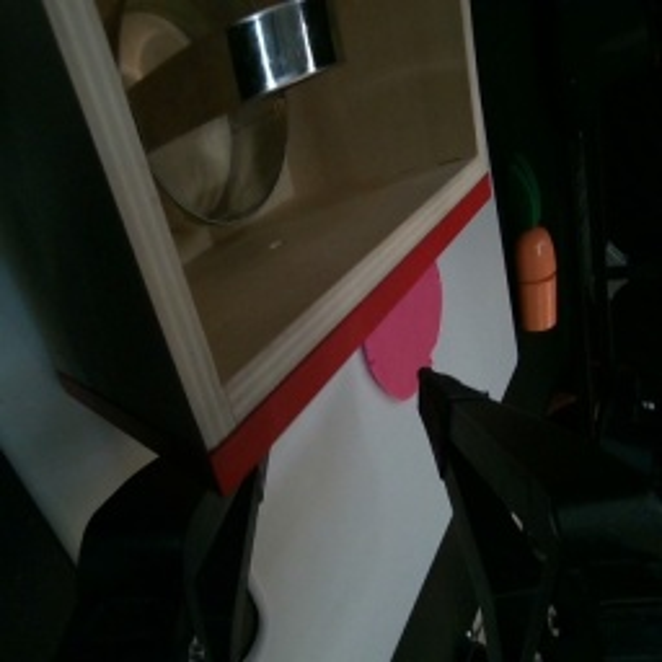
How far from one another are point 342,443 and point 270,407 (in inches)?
6.39

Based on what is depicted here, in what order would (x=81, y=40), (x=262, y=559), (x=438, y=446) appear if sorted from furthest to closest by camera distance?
(x=262, y=559)
(x=438, y=446)
(x=81, y=40)

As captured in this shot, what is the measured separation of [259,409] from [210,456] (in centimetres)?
1.3

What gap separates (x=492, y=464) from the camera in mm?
93

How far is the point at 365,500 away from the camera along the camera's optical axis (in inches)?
10.37

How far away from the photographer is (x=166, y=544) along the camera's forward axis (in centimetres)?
7.1

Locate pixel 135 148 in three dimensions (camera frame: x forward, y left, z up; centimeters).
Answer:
(6.8, 3.4, 2.4)

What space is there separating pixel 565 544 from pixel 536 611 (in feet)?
0.055

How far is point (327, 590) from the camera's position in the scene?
0.239 metres

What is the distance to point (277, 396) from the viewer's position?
9.2 cm

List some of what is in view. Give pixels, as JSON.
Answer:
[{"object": "cutter", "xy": [280, 40]}, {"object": "toy carrot", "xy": [536, 259]}]

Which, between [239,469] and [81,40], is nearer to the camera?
[81,40]

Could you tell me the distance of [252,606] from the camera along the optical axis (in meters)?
0.200

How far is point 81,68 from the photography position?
0.203ft

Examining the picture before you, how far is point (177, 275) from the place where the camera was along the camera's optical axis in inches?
2.92

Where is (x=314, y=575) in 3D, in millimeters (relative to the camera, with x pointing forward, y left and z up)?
(231, 11, -103)

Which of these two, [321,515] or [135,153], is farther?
[321,515]
